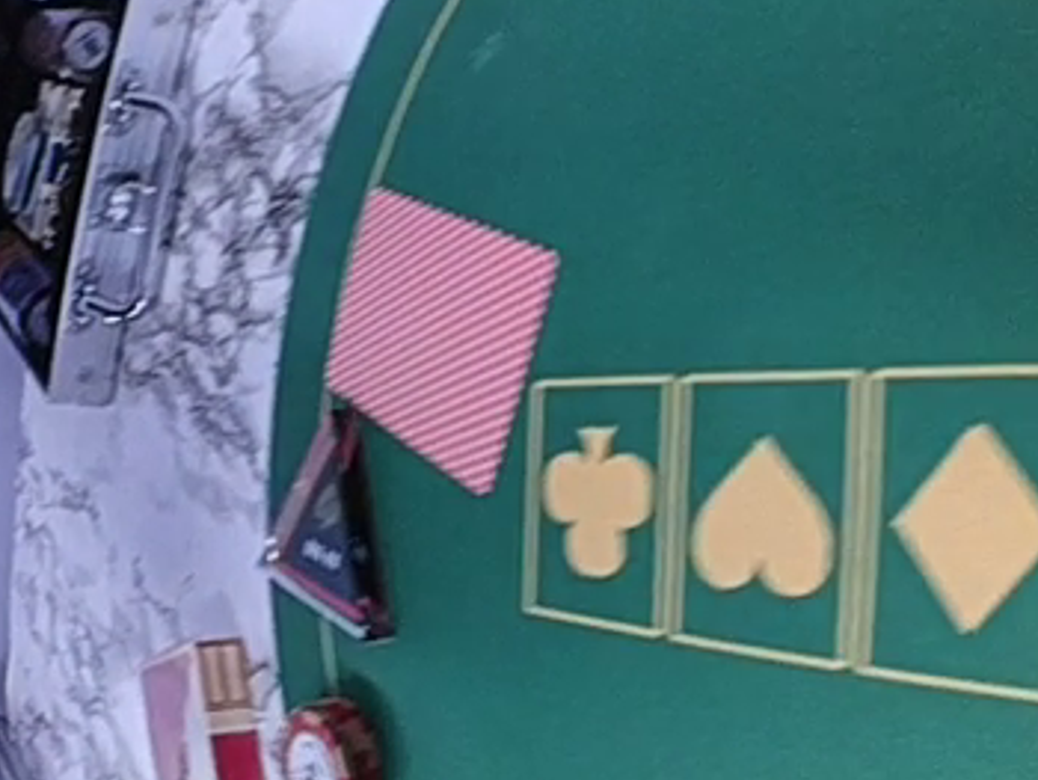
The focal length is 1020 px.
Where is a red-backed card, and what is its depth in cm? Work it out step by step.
Pixel: (443, 298)
Opposite edges: (401, 441), (465, 221)
Span in the image = sqrt((465 - 401)^2 + (441 - 221)^2) = 229 px
Real span ≈ 6.4 cm
Distance from the camera = focal length * real span / span in the image = 1020 * 6.4 / 229 = 28.5 cm
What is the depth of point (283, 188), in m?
0.351
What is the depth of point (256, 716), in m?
0.350
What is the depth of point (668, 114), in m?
0.219
